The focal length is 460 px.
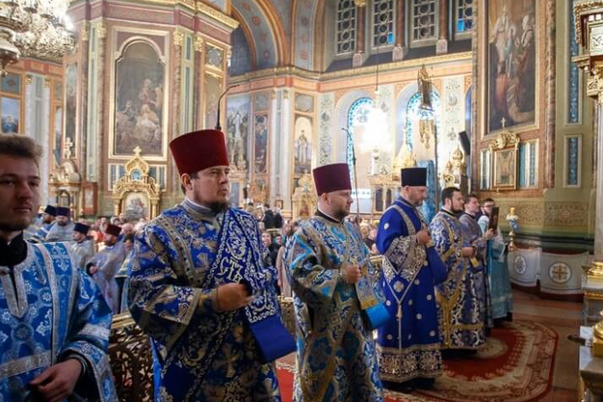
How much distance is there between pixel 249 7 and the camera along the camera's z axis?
72.5 feet

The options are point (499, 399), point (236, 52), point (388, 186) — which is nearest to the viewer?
point (499, 399)

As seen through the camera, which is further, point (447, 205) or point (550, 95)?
point (550, 95)

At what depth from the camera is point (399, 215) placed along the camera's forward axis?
14.4ft

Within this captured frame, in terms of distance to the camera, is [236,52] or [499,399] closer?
[499,399]

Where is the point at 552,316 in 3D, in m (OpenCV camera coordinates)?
(4.39, 2.02, 7.56)

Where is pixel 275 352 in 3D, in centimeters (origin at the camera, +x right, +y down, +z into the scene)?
(-11, 68, 208)

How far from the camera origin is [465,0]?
61.0ft

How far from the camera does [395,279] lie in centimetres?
438

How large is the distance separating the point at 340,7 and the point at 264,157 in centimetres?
811

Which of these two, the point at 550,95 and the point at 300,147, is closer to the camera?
the point at 550,95

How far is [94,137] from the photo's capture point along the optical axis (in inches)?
539

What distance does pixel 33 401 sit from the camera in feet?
5.09

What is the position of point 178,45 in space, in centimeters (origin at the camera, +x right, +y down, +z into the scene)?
(-350, -448, 1386)

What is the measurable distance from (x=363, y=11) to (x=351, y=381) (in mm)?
20910

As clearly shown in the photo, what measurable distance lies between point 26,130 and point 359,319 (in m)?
19.8

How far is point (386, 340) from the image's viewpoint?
4.41 meters

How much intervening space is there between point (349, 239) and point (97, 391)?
186 cm

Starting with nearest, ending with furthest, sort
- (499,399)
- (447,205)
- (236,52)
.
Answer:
(499,399) → (447,205) → (236,52)

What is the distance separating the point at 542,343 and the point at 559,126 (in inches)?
204

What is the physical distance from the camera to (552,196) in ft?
30.4

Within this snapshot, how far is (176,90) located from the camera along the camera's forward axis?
13.9m

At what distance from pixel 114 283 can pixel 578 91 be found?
9.09 meters
